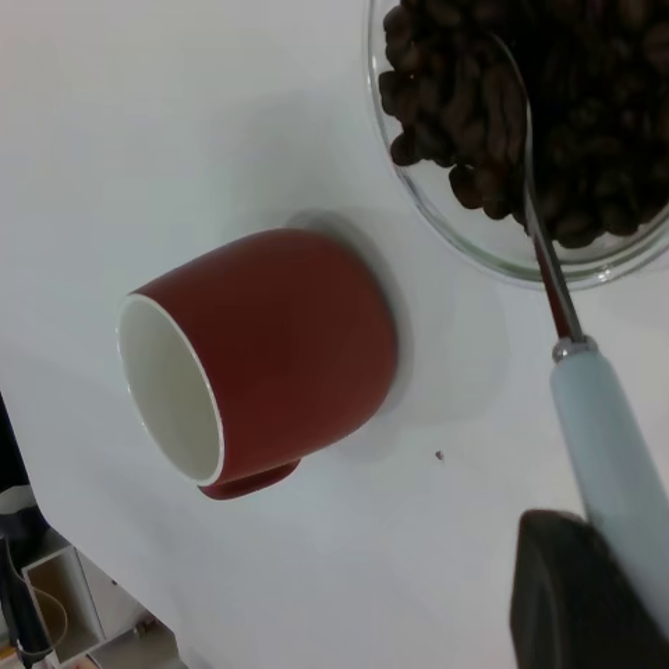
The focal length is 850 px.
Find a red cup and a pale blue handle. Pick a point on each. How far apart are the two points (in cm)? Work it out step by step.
Red cup: pixel (258, 349), depth ≈ 30.3 cm
Pale blue handle: pixel (620, 487), depth ≈ 11.9 cm
Offset in the image plane ≈ 5.7 cm
Depth offset = 30.3 - 11.9 = 18.4 cm
Straight-line distance = √(offset in the image plane² + depth offset²) = √(5.7² + 18.4²) = 19.3 cm
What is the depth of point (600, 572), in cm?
10.3
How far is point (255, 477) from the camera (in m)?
0.386
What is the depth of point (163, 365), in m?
0.352
